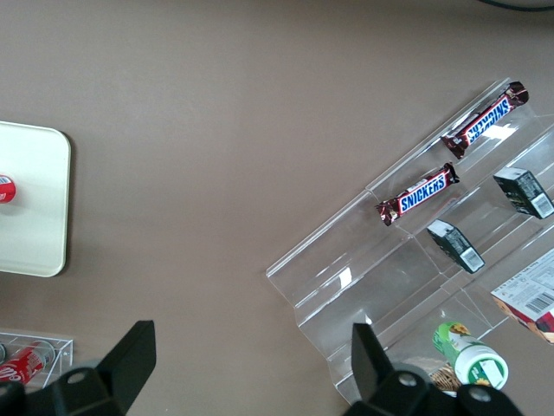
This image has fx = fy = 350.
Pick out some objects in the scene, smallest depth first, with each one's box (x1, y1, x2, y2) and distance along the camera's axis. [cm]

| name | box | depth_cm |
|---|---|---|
| small black box | [427, 219, 485, 274] | 46.3 |
| chocolate candy bar | [376, 163, 459, 225] | 52.7 |
| clear plastic display rack | [267, 79, 554, 403] | 61.5 |

